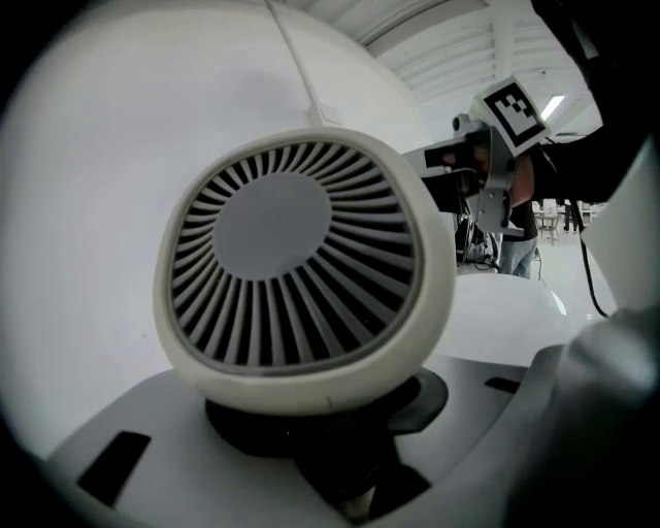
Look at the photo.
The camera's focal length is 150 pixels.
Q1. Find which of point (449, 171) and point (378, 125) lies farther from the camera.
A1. Point (378, 125)

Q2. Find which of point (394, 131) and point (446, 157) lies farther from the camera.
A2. Point (394, 131)

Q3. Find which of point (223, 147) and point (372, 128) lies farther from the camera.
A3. Point (372, 128)

